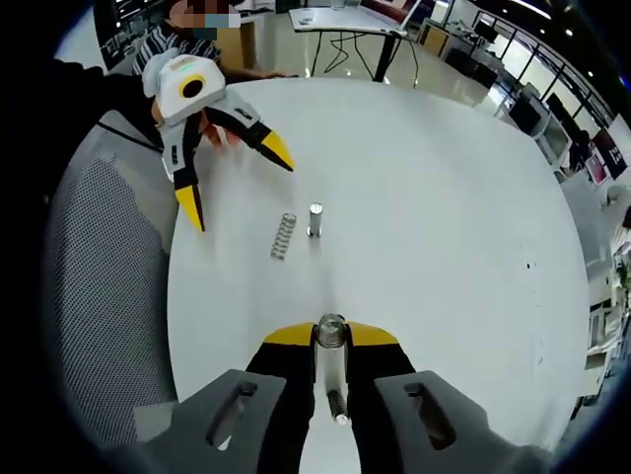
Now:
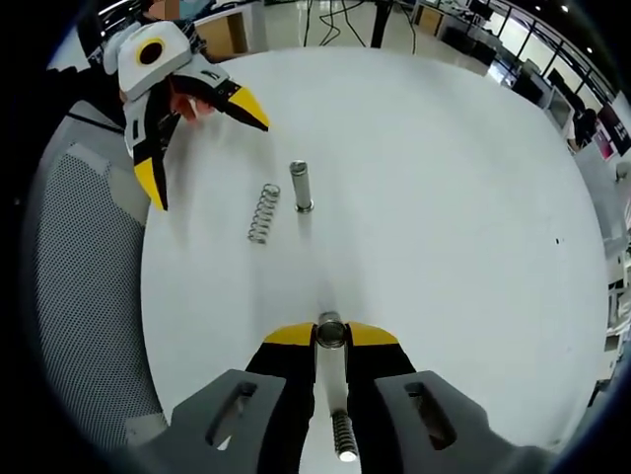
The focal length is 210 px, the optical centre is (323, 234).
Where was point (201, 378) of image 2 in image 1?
[222, 369]
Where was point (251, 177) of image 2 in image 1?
[272, 204]
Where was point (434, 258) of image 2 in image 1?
[415, 278]
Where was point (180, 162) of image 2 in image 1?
[206, 182]
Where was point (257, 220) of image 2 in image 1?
[278, 241]
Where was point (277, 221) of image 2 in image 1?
[293, 243]
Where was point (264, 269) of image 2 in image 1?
[283, 280]
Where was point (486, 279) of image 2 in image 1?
[459, 297]
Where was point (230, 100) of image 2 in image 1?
[262, 142]
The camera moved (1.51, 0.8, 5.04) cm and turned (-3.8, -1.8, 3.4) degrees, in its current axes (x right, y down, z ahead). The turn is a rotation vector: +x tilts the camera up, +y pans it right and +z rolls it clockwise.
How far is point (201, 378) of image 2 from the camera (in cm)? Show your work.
In image 1: (222, 369)
Lens distortion: too large to triangulate
Estimated depth ~ 12.7 cm
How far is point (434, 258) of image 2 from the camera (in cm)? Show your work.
In image 1: (415, 278)
Lens distortion: too large to triangulate
Estimated depth ~ 16.9 cm
